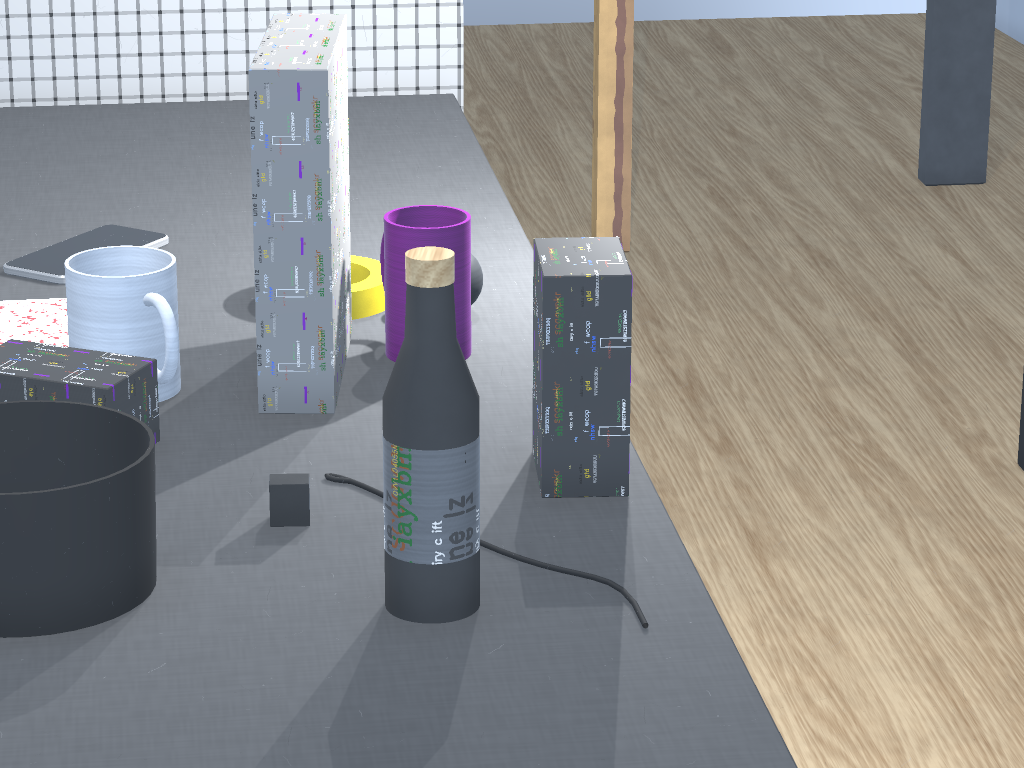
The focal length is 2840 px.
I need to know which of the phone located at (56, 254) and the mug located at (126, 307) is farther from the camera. The phone.
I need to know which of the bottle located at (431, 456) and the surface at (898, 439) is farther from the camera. The surface at (898, 439).
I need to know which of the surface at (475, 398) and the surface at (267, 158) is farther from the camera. The surface at (267, 158).
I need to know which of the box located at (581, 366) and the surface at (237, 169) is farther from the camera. The surface at (237, 169).
